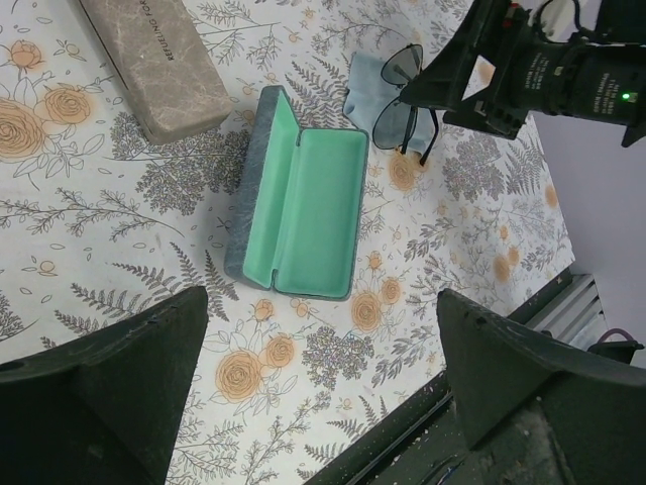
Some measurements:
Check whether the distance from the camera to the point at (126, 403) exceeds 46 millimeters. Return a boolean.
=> True
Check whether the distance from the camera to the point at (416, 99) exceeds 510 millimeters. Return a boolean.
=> False
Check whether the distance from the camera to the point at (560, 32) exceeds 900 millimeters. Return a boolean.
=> False
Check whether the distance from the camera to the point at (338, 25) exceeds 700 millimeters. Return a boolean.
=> False
